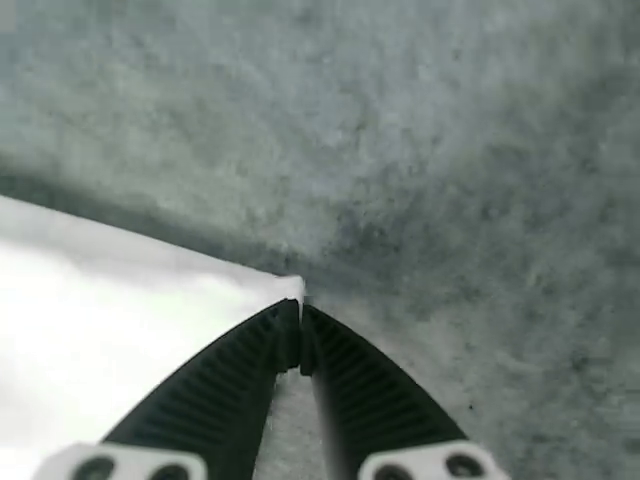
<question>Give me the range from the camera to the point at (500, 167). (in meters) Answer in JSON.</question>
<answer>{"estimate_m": 0.123}</answer>
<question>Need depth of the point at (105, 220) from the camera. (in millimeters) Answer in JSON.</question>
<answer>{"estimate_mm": 128}</answer>
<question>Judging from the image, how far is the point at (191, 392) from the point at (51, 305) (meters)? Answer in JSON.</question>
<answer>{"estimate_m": 0.064}</answer>
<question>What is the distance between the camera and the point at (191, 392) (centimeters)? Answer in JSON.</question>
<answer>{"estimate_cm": 9.1}</answer>
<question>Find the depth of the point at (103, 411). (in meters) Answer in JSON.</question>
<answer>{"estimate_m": 0.141}</answer>
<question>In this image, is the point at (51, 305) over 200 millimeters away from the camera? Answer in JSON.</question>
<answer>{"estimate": false}</answer>
